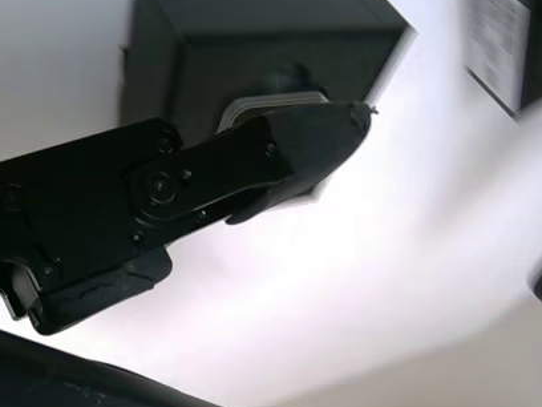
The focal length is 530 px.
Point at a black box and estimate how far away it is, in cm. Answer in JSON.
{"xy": [219, 37], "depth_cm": 14.5}
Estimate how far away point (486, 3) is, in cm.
20.9
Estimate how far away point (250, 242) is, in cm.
33.3
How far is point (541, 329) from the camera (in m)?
1.028
